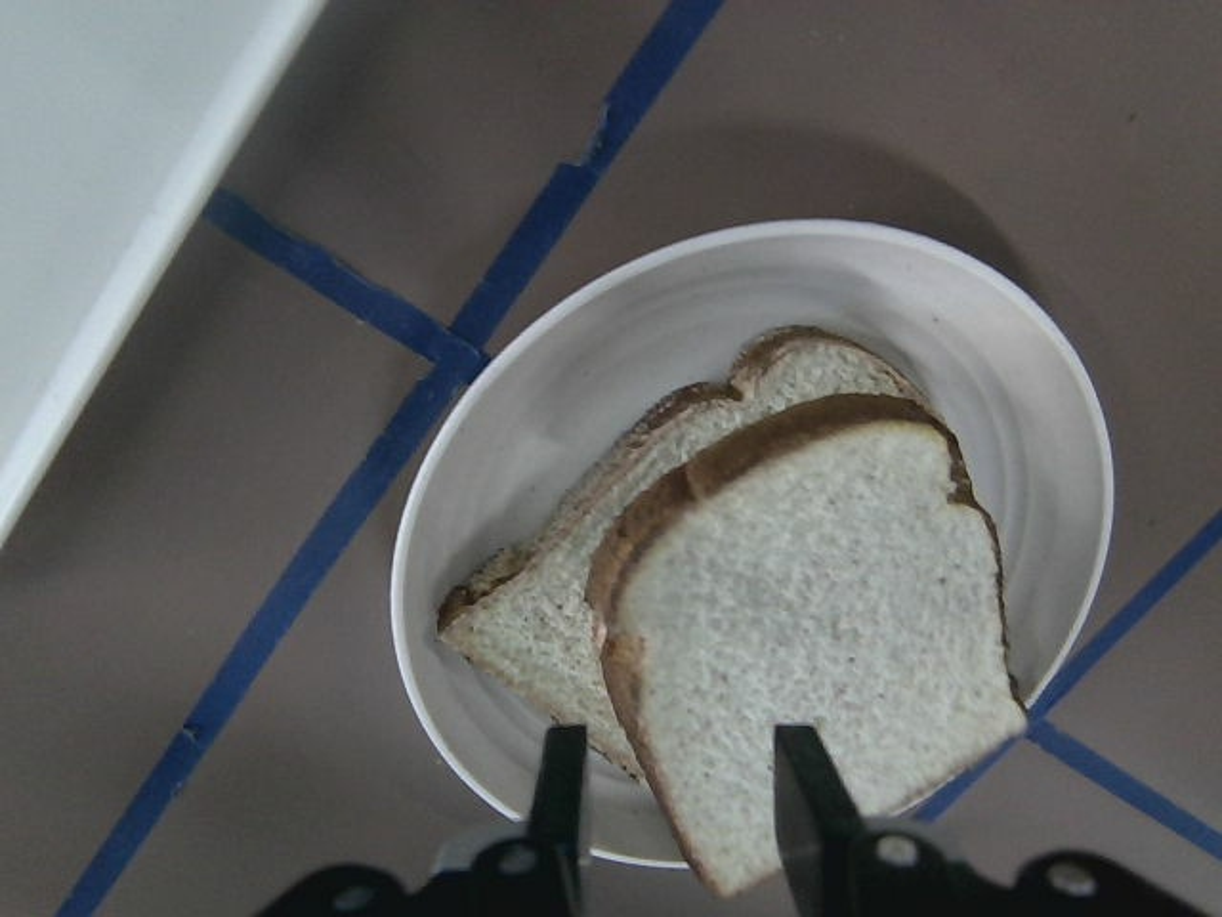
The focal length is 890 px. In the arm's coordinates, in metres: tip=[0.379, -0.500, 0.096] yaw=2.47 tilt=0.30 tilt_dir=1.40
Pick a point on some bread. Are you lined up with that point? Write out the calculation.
Bread: at (808, 574)
Where the gripper would land: (632, 627)
Error right in the picture ≈ 0.044 m
Error up in the picture ≈ 0.007 m
Picture right, in the arm's axes = (cos(yaw), sin(yaw)) = (cos(2.47), sin(2.47)) = (-0.783, 0.622)
Picture up, in the arm's axes = (-sin(yaw), cos(yaw)) = (-0.622, -0.783)
Move = error right * picture right + error up * picture up = 0.044 * (-0.783, 0.622) + 0.007 * (-0.622, -0.783) = (-0.039, 0.022) m
Target = tip + move = (0.379, -0.500) + (-0.039, 0.022) = (0.340, -0.478) m
Length of the move = sqrt((-0.039)^2 + 0.022^2) = 0.045 m
Lined up (within 0.02 m)? 0.045 >= 0.02, so no
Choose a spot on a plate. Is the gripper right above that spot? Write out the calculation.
Plate: at (663, 323)
Where the gripper would land: (632, 627)
Error right in the picture ≈ 0.015 m
Error up in the picture ≈ 0.063 m
Picture right, in the arm's axes = (cos(yaw), sin(yaw)) = (cos(2.47), sin(2.47)) = (-0.783, 0.622)
Picture up, in the arm's axes = (-sin(yaw), cos(yaw)) = (-0.622, -0.783)
Move = error right * picture right + error up * picture up = 0.015 * (-0.783, 0.622) + 0.063 * (-0.622, -0.783) = (-0.051, -0.040) m
Target = tip + move = (0.379, -0.500) + (-0.051, -0.040) = (0.328, -0.540) m
Length of the move = sqrt((-0.051)^2 + (-0.040)^2) = 0.065 m
Lined up (within 0.02 m)? 0.065 >= 0.02, so no
